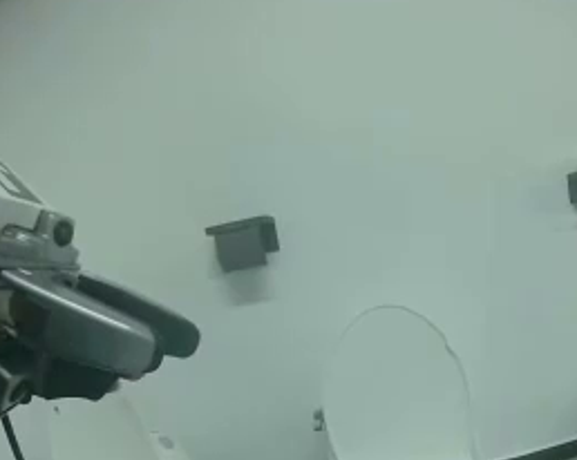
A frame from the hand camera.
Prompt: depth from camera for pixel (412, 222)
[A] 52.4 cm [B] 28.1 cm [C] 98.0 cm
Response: [C] 98.0 cm

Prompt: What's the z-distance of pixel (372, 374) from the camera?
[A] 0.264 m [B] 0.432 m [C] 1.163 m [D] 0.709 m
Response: [D] 0.709 m

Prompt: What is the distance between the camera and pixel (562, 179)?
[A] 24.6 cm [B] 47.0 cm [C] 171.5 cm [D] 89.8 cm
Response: [D] 89.8 cm

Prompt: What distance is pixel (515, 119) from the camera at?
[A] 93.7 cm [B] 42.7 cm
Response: [A] 93.7 cm

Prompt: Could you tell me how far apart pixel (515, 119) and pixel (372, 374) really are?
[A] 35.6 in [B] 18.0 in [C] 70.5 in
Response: [A] 35.6 in

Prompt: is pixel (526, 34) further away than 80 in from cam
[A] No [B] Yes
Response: [A] No

